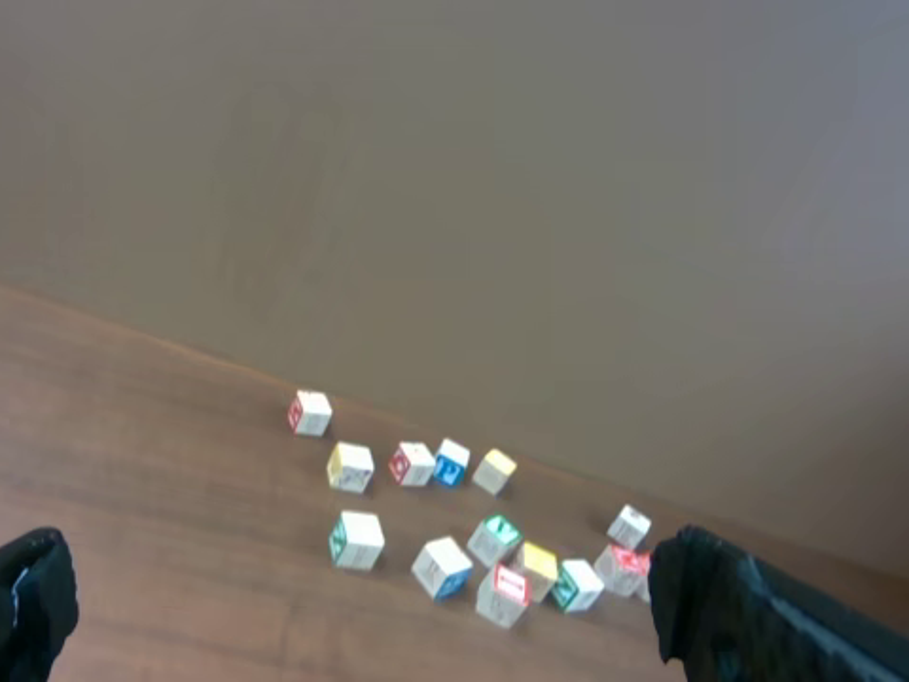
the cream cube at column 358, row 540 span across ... 4cm.
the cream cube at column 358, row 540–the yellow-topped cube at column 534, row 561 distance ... 16cm.
